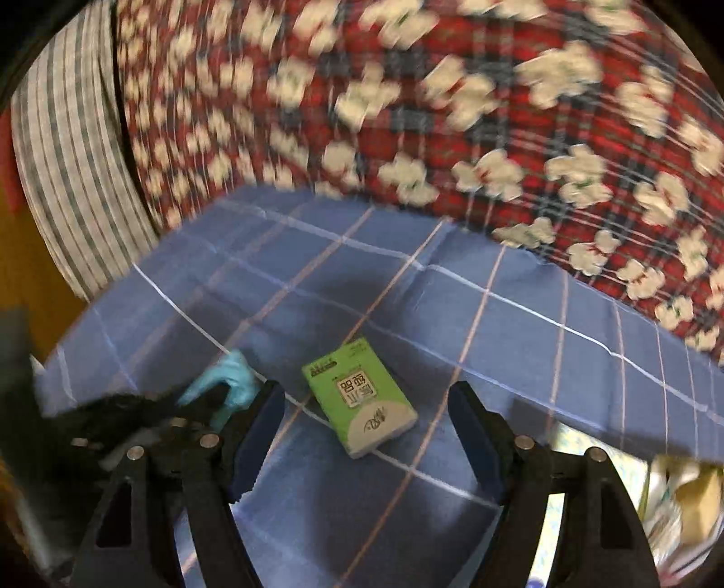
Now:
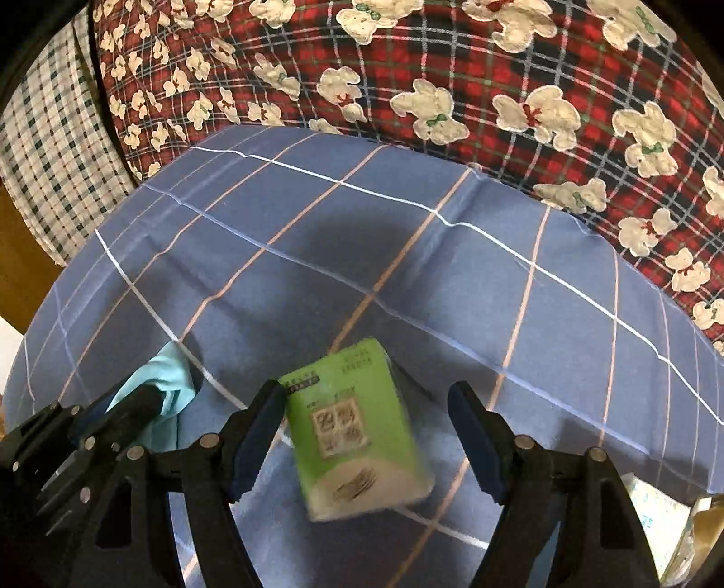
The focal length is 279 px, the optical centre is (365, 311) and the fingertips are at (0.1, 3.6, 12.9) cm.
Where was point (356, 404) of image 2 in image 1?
[365, 373]
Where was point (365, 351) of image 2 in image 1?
[363, 344]
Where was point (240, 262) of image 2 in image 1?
[268, 295]
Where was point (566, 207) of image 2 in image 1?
[523, 244]
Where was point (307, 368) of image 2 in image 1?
[326, 357]
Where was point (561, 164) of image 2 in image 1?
[511, 210]
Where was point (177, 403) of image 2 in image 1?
[237, 395]
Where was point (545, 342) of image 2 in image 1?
[495, 346]
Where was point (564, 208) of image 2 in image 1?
[521, 245]
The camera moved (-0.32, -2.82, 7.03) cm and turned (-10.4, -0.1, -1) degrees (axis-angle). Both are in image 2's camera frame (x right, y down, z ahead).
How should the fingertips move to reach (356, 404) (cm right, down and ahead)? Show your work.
In image 1: (365, 373)
Lens distortion: small
Without the rotation = (365, 373) rotated by (10.4, 0.1, 1) degrees = (365, 321)
Disparity in y = 321 - 404 = -83 px
Pixels from centre = 321 - 311 = 10 px
Depth = (focal length · move down - pixels from centre · move ahead) / disparity = (279 · (-2.82) - 10 · 7.03) / (-83) = (-786.78 - 70.3) / (-83) = -857.08 / (-83) = 10.3 cm
Right of the camera ≈ -0.3 cm
Down from the camera ≈ 3.6 cm
From the fingertips = (right, down, depth) - fingertips = (-0.3, 3.6, 10.3) - (0.1, 3.6, 12.9) = (-0.4, 0.0, -2.6) cm
Between the fingers? maybe
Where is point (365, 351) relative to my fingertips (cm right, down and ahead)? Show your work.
In image 1: (363, 344)
Lens distortion: small
Without the rotation = (363, 344) rotated by (10.4, 0.1, 1) degrees = (363, 293)
Disparity in y = 293 - 351 = -58 px
Pixels from centre = 293 - 311 = -18 px
Depth = (focal length · move down - pixels from centre · move ahead) / disparity = (279 · (-2.82) - (-18) · 7.03) / (-58) = (-786.78 - (-126.54)) / (-58) = -660.24 / (-58) = 11.4 cm
Right of the camera = (x - centre x) · depth / focal length = (365 - 365) · 11.4 / 279 = 0.0 cm
Down from the camera = (y - centre y) · depth / focal length = (351 - 311) · 11.4 / 279 = 1.6 cm
From the fingertips = (right, down, depth) - fingertips = (0.0, 1.6, 11.4) - (0.1, 3.6, 12.9) = (-0.1, -2.0, -1.5) cm
Between the fingers? no
